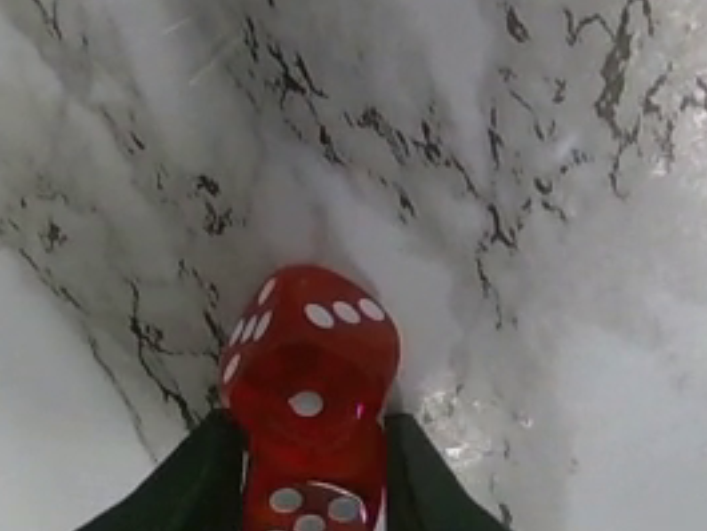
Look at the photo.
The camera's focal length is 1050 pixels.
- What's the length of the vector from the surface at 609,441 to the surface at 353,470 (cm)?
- About 4.2 centimeters.
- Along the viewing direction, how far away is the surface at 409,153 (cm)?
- About 12.9 centimeters.
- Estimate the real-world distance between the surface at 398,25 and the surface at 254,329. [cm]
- About 4.1 centimeters.
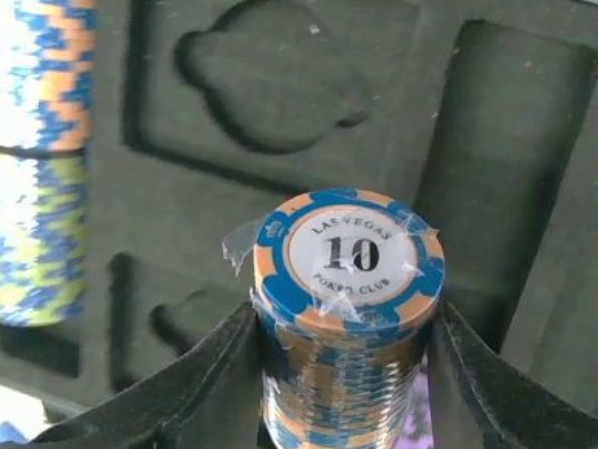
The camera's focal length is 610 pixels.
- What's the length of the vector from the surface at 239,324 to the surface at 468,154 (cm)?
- About 11.0 centimeters.
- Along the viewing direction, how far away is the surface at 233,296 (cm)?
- About 24.6 centimeters.
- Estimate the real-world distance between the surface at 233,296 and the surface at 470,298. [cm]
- About 9.3 centimeters.
